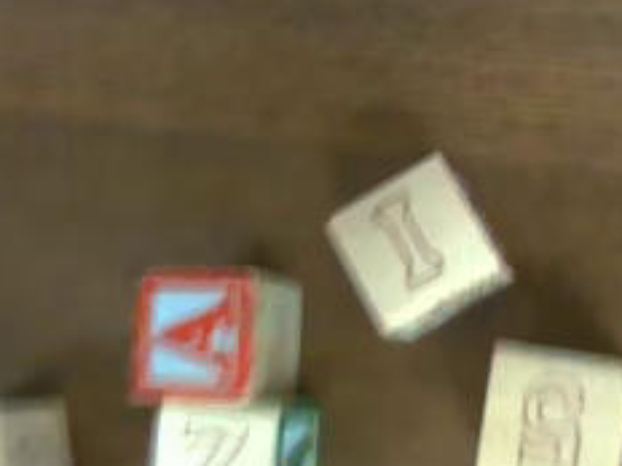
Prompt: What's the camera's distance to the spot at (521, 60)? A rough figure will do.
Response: 23cm

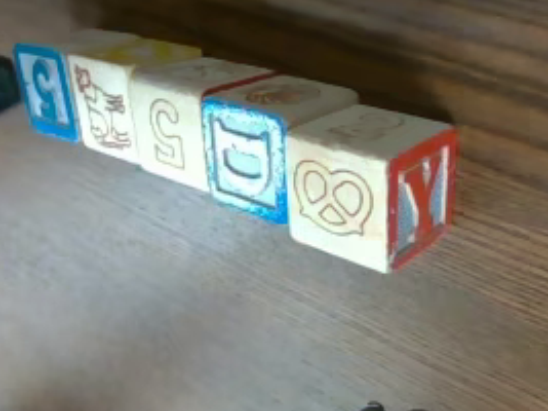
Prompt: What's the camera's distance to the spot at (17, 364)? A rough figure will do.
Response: 44cm

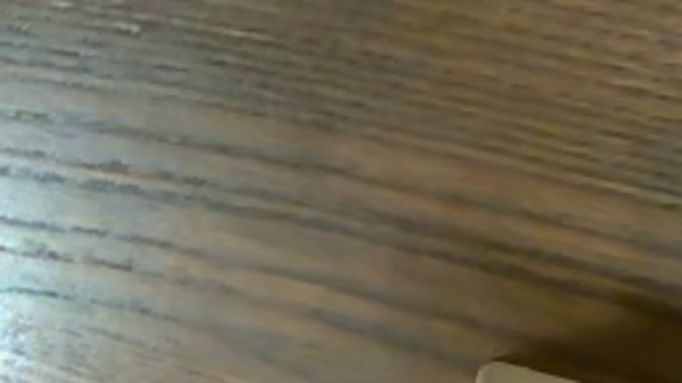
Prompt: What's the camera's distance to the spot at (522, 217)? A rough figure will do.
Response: 11cm

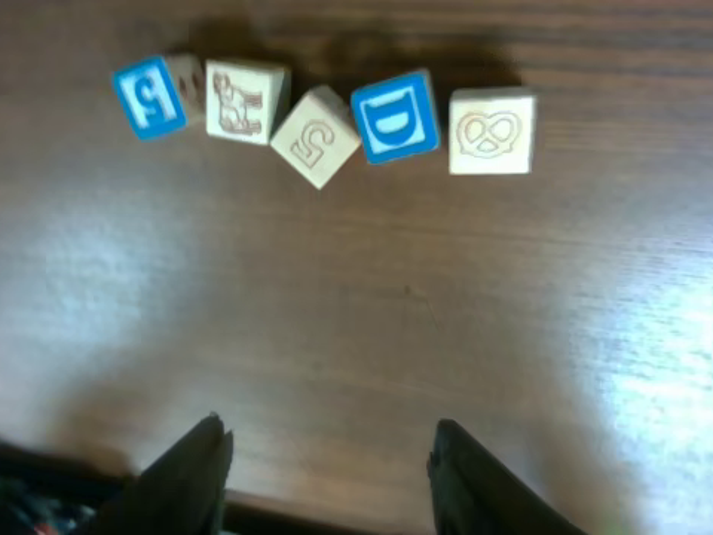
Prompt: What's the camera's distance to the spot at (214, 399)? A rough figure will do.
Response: 33cm

